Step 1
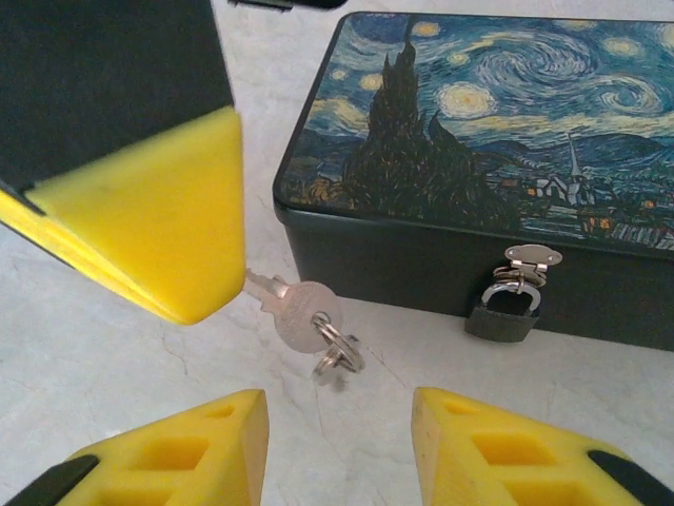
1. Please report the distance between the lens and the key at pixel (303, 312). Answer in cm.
9.5
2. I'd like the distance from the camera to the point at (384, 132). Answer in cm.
21.4
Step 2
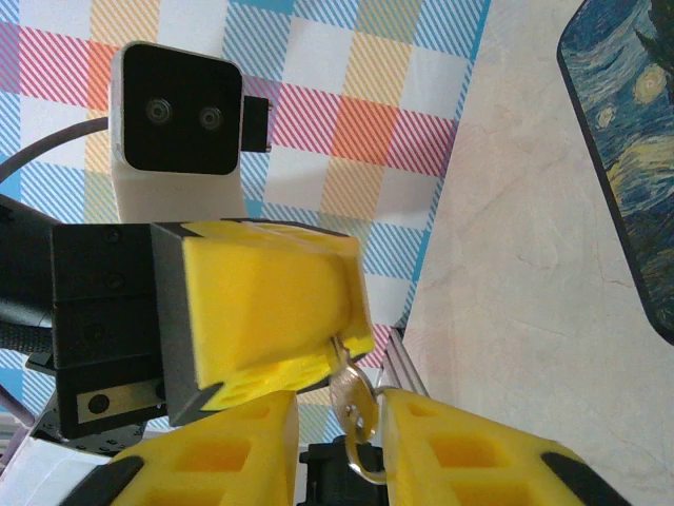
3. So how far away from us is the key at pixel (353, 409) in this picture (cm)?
8.9
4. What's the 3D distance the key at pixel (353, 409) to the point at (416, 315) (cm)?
53.8
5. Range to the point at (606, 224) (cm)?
28.0
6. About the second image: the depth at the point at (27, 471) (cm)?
29.1
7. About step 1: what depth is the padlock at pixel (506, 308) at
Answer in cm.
20.6
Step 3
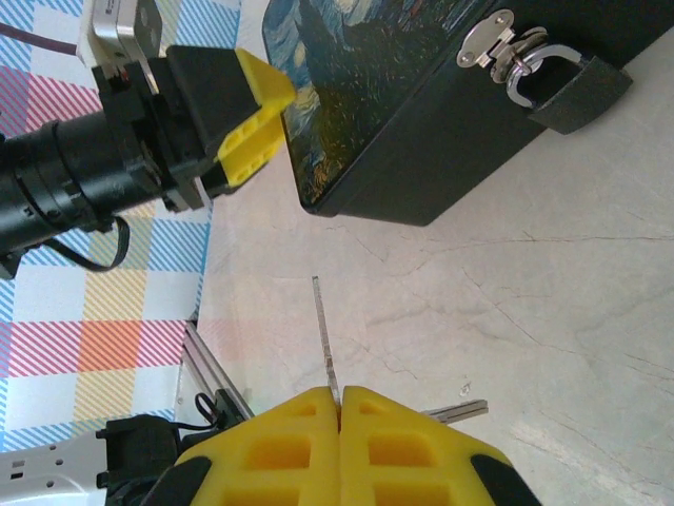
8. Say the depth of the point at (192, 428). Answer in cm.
51.5
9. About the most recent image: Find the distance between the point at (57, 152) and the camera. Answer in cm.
20.6
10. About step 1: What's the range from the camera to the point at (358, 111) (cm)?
22.5
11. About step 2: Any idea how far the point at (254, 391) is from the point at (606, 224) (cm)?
27.7
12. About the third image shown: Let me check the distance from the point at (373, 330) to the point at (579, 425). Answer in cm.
14.7
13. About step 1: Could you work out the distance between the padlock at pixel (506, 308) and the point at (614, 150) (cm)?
9.0
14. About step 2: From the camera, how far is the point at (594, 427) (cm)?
26.2
